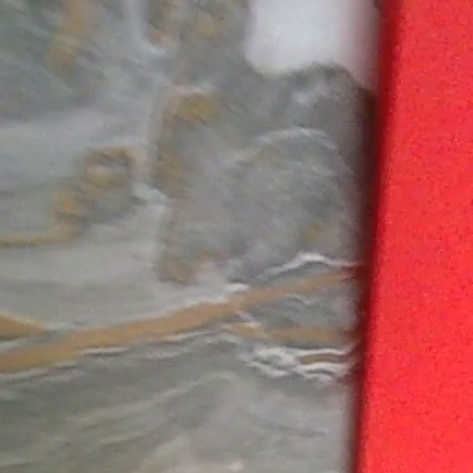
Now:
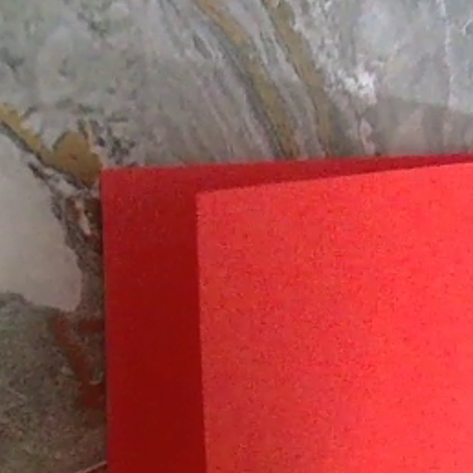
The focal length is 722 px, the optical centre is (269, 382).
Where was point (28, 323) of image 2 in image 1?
[353, 98]
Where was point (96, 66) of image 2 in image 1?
out of view
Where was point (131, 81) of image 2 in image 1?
out of view
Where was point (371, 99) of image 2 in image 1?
out of view
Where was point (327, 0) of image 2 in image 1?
out of view
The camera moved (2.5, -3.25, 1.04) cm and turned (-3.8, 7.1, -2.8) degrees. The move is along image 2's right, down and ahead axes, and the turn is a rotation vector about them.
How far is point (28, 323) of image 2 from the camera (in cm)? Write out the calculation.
Same point in image 1: (353, 98)
Lens distortion: small
With the camera's turn undone = (353, 98) rotated by (3.8, -7.1, 2.8) degrees = (279, 46)
Disparity in y = 46 - 323 = -277 px
Pixels from centre = 46 - 382 = -336 px
Depth = (focal length * move down - pixels from centre * move ahead) / disparity = (722 * (-3.25) - (-336) * 1.04) / (-277) = (-2346.5 - (-349.44)) / (-277) = -1997.06 / (-277) = 7.2 cm
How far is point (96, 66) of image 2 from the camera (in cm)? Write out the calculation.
Same point in image 1: out of view, so can't triangulate
Depth by eye: about 6.8 cm
